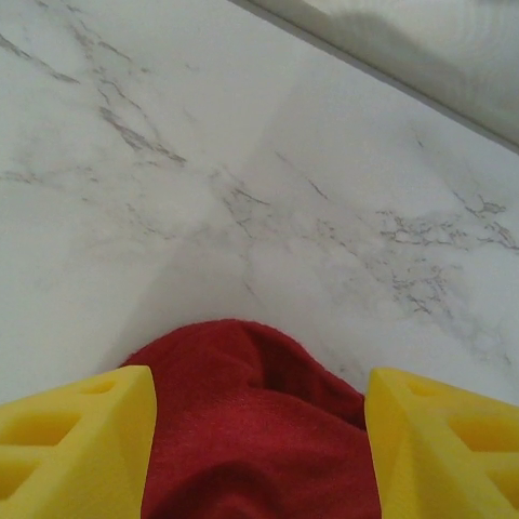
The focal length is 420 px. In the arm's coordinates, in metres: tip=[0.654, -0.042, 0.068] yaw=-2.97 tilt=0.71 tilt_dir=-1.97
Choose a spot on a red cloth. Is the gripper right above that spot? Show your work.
Red cloth: pixel (262, 435)
Spot straight below the gripper: (209, 361)
Error right in the picture ≈ 0.016 m
Error up in the picture ≈ -0.023 m
Picture right, in the arm's axes = (cos(yaw), sin(yaw)) = (cos(-2.97), sin(-2.97)) = (-0.985, -0.171)
Picture up, in the arm's axes = (-sin(yaw), cos(yaw)) = (0.171, -0.985)
Move = error right × picture right + error up × picture up = 0.016 × (-0.985, -0.171) + (-0.023) × (0.171, -0.985) = (-0.020, 0.020) m
Target = tip + move = (0.654, -0.042) + (-0.020, 0.020) = (0.634, -0.022) m
Distance to move = √((-0.020)² + 0.020²) = 0.028 m
Lined up (within 0.02 m)? 0.028 ≥ 0.02, so no
